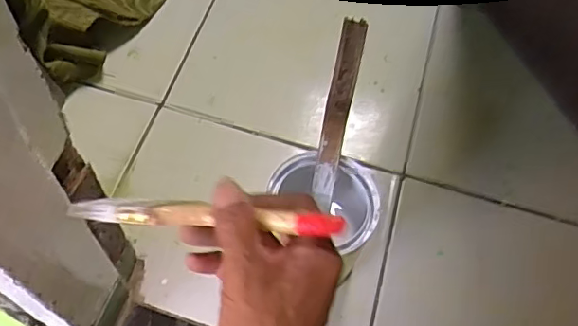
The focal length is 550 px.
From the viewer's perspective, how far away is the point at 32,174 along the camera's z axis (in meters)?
0.31

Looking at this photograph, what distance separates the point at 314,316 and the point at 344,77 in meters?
0.26

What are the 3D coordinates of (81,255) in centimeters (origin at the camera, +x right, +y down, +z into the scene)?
(-15.7, 7.0, 41.3)

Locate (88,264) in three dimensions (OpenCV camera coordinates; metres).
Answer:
(-0.159, 0.081, 0.432)

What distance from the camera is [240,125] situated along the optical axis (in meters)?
0.67

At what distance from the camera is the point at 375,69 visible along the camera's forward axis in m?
0.76

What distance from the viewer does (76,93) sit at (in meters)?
0.67

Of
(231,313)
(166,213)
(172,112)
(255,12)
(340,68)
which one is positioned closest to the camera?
(231,313)

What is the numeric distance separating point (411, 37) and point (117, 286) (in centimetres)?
53.4

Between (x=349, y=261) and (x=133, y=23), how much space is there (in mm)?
422

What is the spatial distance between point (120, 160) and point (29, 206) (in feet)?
1.06

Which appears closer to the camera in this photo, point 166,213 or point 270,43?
point 166,213

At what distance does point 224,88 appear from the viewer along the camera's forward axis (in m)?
0.70

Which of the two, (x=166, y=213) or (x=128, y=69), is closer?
(x=166, y=213)

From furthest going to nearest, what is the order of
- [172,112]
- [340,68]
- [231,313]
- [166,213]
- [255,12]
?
[255,12] > [172,112] > [340,68] > [166,213] > [231,313]

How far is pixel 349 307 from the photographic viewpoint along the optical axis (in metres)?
0.58

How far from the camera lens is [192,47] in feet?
2.41

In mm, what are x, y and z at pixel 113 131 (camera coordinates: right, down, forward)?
(-211, -38, 656)

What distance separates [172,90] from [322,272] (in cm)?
46.1

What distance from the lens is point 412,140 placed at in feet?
2.25

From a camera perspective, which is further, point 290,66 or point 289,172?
point 290,66

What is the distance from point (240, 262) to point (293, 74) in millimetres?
448

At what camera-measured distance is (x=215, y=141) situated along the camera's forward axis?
66.5 cm
